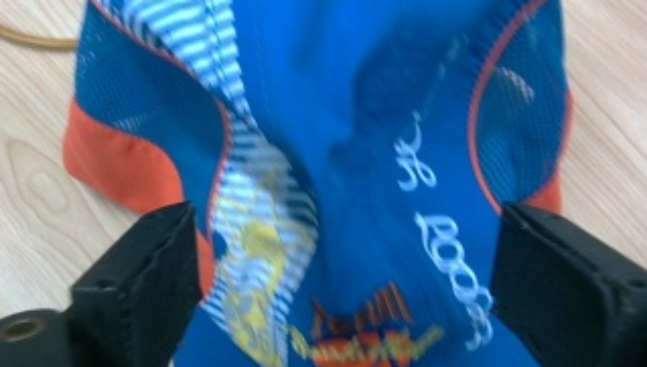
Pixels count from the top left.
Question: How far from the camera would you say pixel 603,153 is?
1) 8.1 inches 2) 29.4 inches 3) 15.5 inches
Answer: 1)

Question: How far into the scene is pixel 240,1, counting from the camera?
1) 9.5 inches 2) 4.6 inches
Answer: 2)

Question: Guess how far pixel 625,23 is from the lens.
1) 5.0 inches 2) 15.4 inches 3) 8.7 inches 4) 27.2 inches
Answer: 3)

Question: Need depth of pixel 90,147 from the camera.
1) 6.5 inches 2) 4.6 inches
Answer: 1)

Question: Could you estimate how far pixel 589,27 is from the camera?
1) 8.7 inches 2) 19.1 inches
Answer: 1)

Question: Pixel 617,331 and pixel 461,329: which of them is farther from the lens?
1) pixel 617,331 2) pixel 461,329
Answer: 2)

